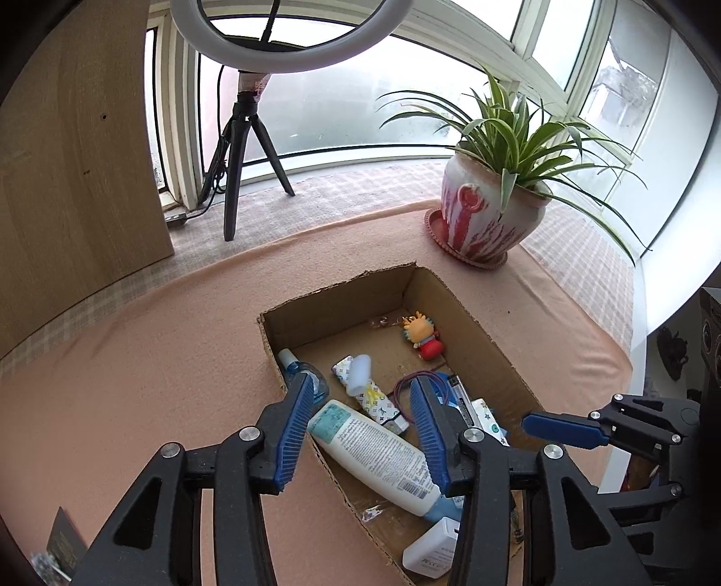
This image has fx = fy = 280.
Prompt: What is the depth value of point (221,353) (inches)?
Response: 9.4 inches

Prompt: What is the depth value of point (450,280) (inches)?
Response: 14.3 inches

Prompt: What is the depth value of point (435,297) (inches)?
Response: 10.2 inches

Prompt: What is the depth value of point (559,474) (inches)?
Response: 2.0 inches

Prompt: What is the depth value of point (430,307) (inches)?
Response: 10.6 inches

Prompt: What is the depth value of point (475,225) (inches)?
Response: 13.1 inches

